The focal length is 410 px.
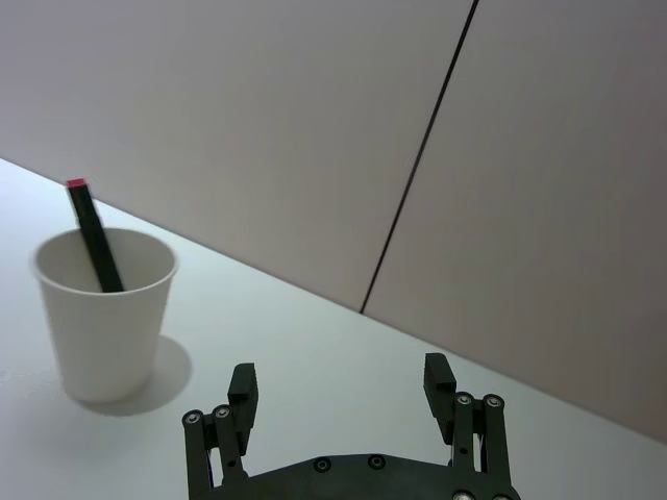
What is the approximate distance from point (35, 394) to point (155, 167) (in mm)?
278

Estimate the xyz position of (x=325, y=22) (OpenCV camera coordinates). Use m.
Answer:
(-0.004, -0.210, 0.374)

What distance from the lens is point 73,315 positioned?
0.855 feet

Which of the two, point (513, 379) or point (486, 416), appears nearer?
point (486, 416)

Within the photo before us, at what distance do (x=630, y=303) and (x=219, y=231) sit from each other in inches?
17.16

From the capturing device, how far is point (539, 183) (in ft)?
1.21

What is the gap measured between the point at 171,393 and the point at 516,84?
39.1 centimetres

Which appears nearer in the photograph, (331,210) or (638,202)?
(638,202)

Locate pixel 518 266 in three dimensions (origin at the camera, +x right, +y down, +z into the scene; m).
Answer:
(0.185, 0.015, 0.401)

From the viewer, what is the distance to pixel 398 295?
1.491 ft

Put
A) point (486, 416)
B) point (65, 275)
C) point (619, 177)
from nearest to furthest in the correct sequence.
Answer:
point (486, 416)
point (65, 275)
point (619, 177)

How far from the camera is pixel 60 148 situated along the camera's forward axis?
0.52 m

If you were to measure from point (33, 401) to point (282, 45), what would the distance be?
0.37m

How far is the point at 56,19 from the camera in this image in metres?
0.46

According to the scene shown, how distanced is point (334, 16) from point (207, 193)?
0.23m

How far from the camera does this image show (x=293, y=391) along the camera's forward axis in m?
0.39

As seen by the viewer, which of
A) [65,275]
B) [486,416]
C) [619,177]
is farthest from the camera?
[619,177]

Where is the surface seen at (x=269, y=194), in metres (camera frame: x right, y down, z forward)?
(-0.067, -0.062, 0.456)

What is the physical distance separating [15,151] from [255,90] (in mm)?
369

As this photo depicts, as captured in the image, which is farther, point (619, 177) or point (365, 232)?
point (365, 232)

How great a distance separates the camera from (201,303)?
44.2 centimetres

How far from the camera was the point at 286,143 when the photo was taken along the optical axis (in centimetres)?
42.9

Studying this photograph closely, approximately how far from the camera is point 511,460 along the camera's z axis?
39.4 cm
